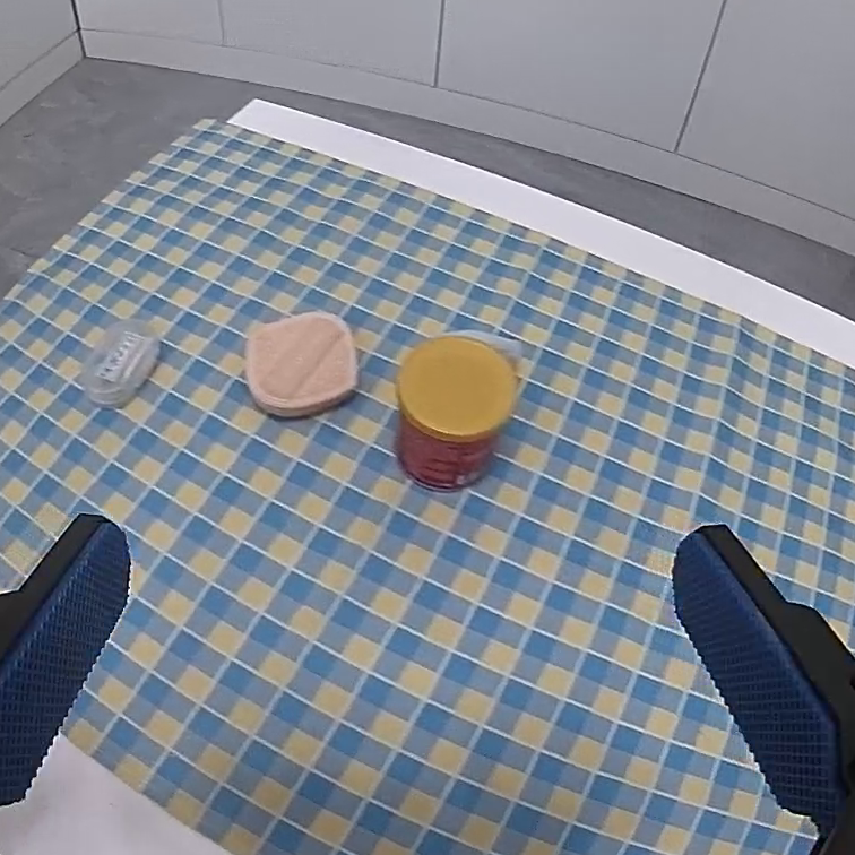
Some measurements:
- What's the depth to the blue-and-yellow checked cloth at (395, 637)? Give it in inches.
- 12.1 in
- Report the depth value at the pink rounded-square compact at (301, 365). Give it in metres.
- 0.382 m
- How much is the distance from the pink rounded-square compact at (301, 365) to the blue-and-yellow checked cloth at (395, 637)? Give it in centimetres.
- 15.5 cm
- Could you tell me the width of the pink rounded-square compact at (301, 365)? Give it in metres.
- 0.064 m
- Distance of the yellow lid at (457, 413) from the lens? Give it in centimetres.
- 31.6 cm
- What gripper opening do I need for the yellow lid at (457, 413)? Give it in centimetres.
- 5.6 cm
